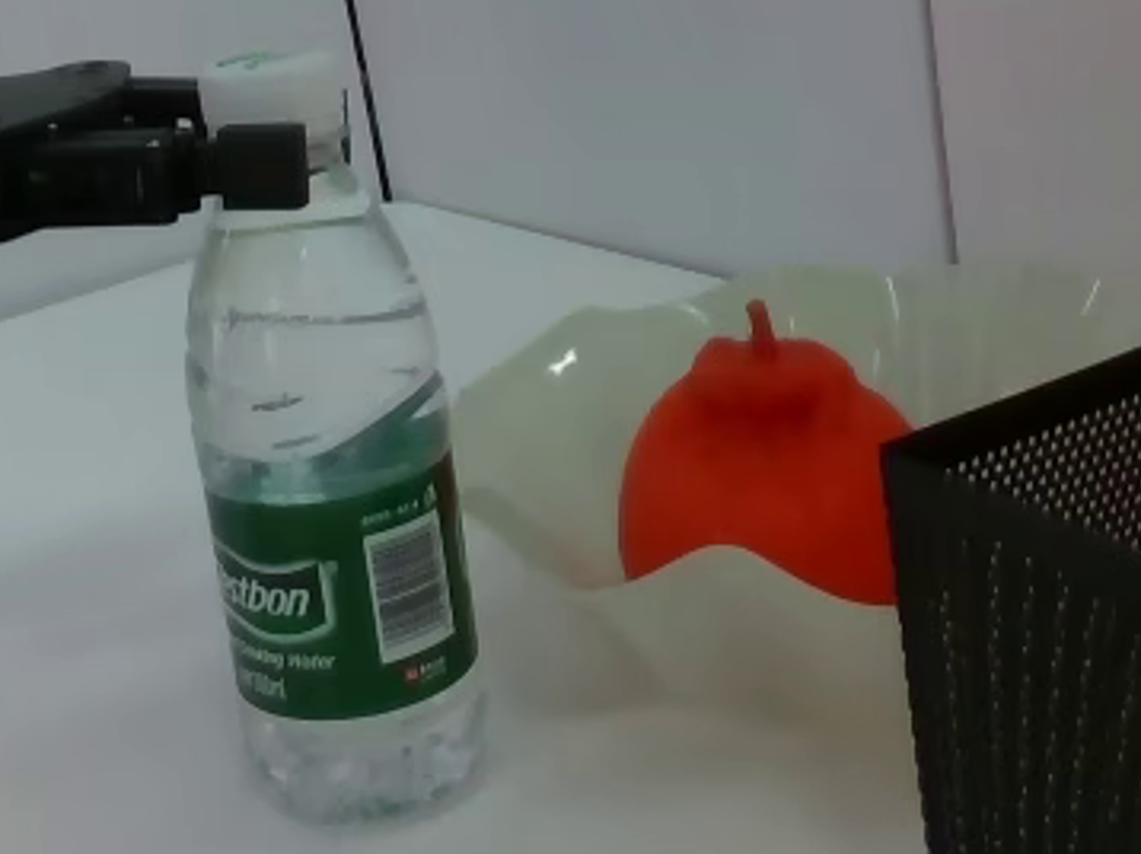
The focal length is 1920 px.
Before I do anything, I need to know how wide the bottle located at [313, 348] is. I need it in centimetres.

5.8

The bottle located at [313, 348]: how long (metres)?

0.180

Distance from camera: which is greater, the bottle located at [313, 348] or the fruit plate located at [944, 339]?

fruit plate

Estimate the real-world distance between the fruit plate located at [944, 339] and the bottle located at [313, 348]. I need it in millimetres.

244

